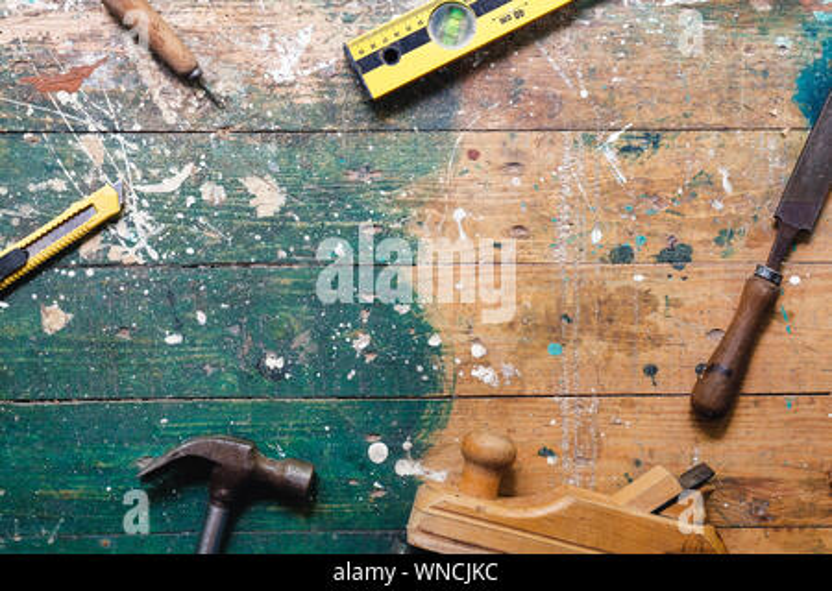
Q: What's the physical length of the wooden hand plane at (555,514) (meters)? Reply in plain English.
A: End to end, the wooden hand plane at (555,514) spans about 0.238 meters.
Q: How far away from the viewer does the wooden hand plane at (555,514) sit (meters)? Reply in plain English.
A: Along the camera's viewing axis, the wooden hand plane at (555,514) is 0.858 meters out.
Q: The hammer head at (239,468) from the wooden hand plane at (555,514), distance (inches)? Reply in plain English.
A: The hammer head at (239,468) and the wooden hand plane at (555,514) are 9.9 inches apart.
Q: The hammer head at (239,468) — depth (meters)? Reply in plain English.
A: Looking through the camera, the hammer head at (239,468) is about 0.875 meters away.
